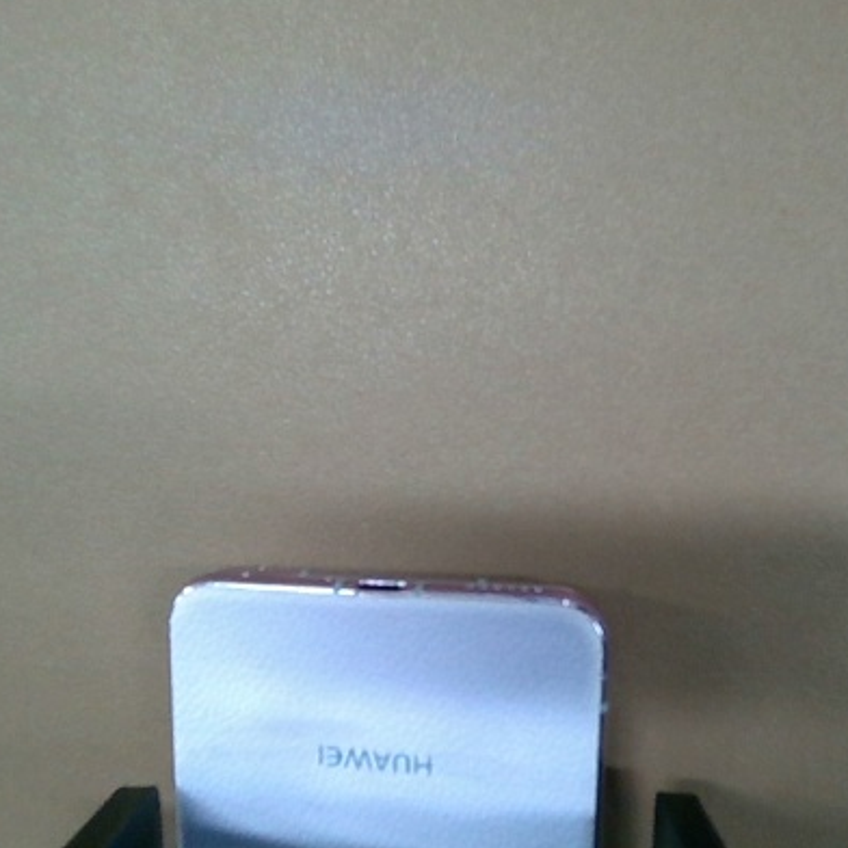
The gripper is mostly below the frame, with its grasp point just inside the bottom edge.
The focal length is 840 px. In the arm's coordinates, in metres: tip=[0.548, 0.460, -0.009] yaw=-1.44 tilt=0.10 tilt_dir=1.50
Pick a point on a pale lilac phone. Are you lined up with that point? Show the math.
Pale lilac phone: at (392, 797)
Going straight down, the gripper lands at: (415, 812)
Gap right in the image: about 0.000 m
Gap up in the image: about 0.012 m
Image right, in the arm's axes = (cos(yaw), sin(yaw)) = (cos(-1.44), sin(-1.44)) = (0.130, -0.991)
Image up, in the arm's axes = (-sin(yaw), cos(yaw)) = (0.991, 0.130)
Move = gap right * image right + gap up * image up = 0.000 * (0.130, -0.991) + 0.012 * (0.991, 0.130) = (0.012, 0.002) m
Target = tip + move = (0.548, 0.460) + (0.012, 0.002) = (0.560, 0.462) m
Length of the move = sqrt(0.012^2 + 0.002^2) = 0.012 m
Lined up (within 0.02 m)? 0.012 < 0.02, so yes
